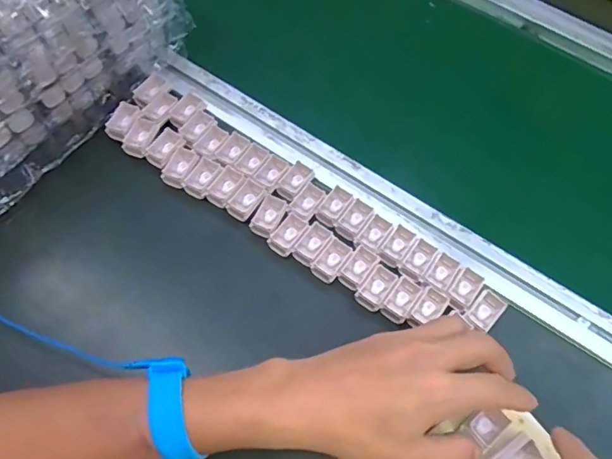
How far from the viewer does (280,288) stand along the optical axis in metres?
0.410

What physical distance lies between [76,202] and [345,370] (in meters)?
0.289

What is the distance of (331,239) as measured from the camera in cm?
41.2

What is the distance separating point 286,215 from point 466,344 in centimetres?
18.6

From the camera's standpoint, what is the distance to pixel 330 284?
407 mm

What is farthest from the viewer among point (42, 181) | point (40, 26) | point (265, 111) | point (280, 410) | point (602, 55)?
point (602, 55)

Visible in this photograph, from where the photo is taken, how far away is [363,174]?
45.7 centimetres

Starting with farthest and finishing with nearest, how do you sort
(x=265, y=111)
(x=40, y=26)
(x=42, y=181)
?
(x=265, y=111) → (x=42, y=181) → (x=40, y=26)

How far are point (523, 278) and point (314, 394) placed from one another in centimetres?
23.7

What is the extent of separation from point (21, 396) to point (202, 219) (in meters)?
0.196

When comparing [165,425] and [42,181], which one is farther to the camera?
[42,181]

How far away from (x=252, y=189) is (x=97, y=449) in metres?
0.236

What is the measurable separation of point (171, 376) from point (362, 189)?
24.2 centimetres

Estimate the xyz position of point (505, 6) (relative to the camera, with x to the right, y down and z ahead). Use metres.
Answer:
(0.251, -0.280, 0.611)

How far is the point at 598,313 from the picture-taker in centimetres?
40.8

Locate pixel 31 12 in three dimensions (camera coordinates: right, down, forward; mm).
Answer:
(-202, -160, 358)

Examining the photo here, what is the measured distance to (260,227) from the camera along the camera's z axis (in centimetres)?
41.7

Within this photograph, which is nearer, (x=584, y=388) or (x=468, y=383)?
(x=468, y=383)

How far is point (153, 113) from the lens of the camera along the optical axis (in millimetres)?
459

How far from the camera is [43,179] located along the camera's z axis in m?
0.431

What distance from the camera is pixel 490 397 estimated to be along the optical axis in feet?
0.949

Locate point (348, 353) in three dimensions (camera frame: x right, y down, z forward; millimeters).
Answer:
(27, 78, 305)
